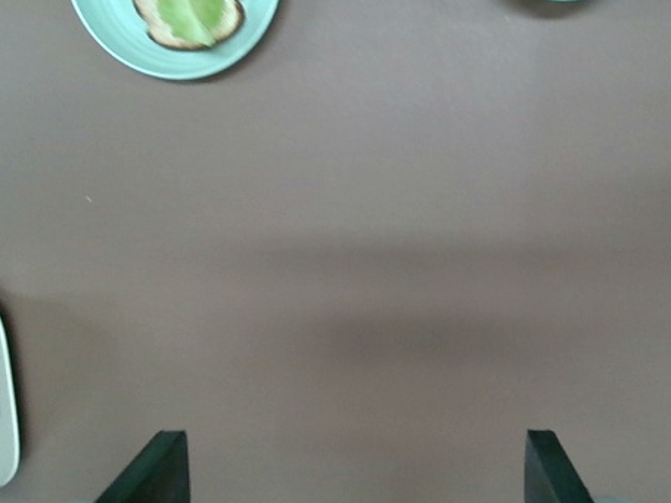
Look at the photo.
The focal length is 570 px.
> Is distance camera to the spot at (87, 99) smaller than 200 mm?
No
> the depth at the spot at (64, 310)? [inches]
Roughly 24.8 in
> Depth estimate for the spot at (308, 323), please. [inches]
Roughly 23.2 in
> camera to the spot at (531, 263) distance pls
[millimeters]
Roughly 539 mm
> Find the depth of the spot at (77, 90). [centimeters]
Roughly 57.8 cm
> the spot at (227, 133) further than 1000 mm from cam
No
